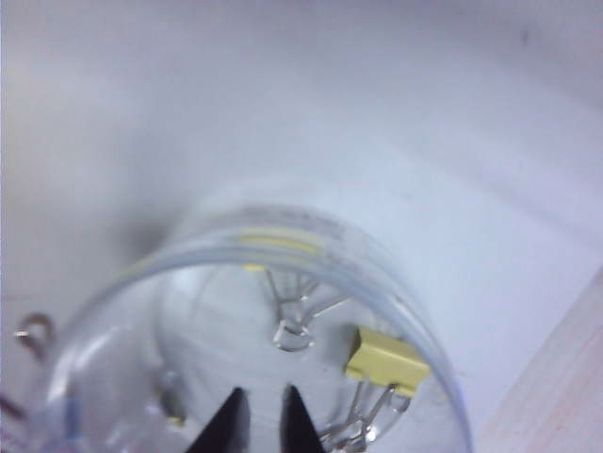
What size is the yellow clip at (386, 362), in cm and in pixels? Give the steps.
Real size ≈ 2.6 cm
Edge pixels: (353, 351), (425, 376)
Size in the image = √((425 − 353)² + (376 − 351)²) = 76 px
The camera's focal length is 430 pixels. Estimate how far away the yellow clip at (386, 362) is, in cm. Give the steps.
Distance = focal length × real size ÷ size in the image = 430 × 2.6 ÷ 76 = 14.7 cm
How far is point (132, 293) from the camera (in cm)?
15.4
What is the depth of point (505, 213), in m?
0.139
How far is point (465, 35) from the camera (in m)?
0.132
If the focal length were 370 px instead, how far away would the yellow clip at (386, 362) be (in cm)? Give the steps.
Distance = focal length × real size ÷ size in the image = 370 × 2.6 ÷ 76 = 12.7 cm
